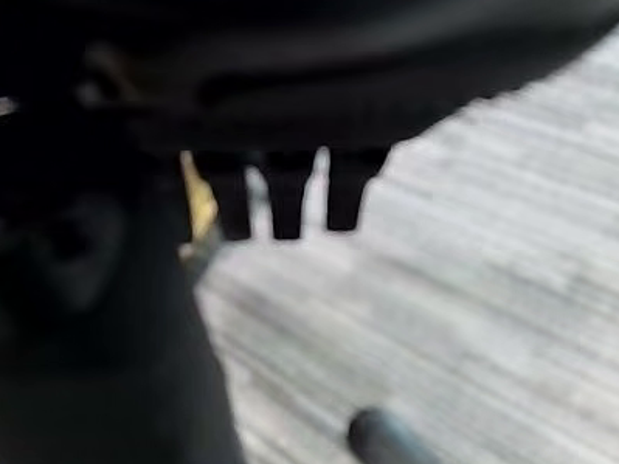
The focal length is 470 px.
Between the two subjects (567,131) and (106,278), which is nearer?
(106,278)

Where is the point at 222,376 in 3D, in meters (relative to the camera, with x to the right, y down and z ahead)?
(-0.018, 0.030, 0.093)

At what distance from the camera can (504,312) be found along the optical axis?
50.2cm

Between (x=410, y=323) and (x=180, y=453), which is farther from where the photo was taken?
(x=410, y=323)

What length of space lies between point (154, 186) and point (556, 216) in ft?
1.750

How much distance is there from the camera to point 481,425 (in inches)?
18.71

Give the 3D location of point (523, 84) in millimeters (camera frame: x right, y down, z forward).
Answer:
(28, -19, 62)

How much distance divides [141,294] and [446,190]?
0.525 meters

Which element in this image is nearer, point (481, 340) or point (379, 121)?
point (379, 121)

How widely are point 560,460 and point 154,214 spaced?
1.675ft

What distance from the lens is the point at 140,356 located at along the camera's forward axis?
0.235 ft

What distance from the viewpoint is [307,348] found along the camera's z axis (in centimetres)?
54.2

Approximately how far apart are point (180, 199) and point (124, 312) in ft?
0.070

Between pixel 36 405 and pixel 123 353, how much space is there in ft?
0.049

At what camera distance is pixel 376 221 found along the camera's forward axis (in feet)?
1.864

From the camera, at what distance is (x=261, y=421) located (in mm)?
529

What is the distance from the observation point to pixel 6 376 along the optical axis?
0.064m

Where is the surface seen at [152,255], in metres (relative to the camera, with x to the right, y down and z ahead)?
(-0.025, 0.004, 0.071)

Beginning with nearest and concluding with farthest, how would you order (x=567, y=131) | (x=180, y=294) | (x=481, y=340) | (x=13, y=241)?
(x=13, y=241) < (x=180, y=294) < (x=481, y=340) < (x=567, y=131)

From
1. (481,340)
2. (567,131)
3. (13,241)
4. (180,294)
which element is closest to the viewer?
(13,241)

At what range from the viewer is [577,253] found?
50.2 cm

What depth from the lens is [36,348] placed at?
63 mm

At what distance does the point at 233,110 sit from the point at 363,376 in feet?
1.626
